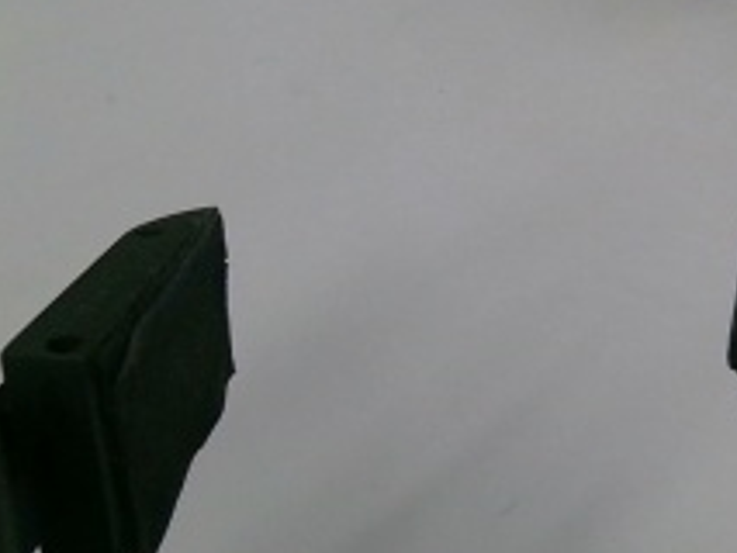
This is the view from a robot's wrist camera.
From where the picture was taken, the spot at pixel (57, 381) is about 7.2 centimeters away.
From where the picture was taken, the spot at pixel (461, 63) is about 27.7 centimeters away.
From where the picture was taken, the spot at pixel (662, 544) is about 18.4 centimeters away.
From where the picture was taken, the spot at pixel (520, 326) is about 21.7 centimeters away.
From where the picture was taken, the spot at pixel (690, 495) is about 19.1 centimeters away.
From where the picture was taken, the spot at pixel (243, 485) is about 19.4 centimeters away.
